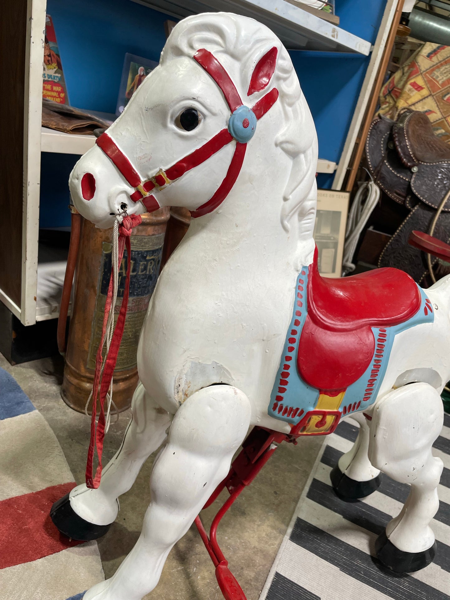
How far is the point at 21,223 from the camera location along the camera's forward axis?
1108mm

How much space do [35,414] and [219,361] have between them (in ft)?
2.35

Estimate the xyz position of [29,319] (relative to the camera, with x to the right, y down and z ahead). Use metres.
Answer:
(-0.50, 0.05, 1.18)

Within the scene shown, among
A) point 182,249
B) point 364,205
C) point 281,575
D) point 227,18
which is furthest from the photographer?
point 364,205

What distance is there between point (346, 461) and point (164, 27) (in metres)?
1.42

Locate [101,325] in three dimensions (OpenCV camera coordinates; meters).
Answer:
(-0.32, 0.06, 1.18)

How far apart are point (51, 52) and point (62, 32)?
0.11m

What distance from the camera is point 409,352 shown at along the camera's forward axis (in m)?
0.75

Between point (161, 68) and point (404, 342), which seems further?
point (404, 342)

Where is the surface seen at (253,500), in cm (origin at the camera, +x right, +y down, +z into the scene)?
(6, 45, 104)

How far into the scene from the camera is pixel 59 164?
1547 mm

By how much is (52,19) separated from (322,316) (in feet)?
4.16

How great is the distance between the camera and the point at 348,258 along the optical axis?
1777mm

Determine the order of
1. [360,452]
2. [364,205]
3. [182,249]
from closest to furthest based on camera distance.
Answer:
[182,249] → [360,452] → [364,205]

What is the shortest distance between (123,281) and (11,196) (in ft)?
1.15

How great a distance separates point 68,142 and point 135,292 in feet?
1.25

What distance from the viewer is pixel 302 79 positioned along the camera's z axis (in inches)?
72.1

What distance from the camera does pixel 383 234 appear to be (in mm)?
1759

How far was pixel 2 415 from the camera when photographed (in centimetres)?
110

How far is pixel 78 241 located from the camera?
1.10m

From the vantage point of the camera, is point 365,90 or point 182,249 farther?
point 365,90

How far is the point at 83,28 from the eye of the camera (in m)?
1.41

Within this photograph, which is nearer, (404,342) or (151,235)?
(404,342)
